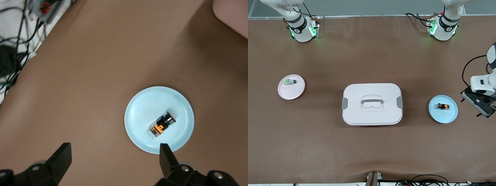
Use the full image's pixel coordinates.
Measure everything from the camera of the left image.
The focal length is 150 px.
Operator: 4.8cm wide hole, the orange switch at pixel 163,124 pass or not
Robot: yep
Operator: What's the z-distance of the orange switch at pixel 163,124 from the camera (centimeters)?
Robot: 38.7cm
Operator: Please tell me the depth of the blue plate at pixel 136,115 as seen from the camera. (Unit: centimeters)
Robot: 42.5cm
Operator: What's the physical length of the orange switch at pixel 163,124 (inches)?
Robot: 2.7in
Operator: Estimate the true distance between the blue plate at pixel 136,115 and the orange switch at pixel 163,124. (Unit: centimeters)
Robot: 7.9cm
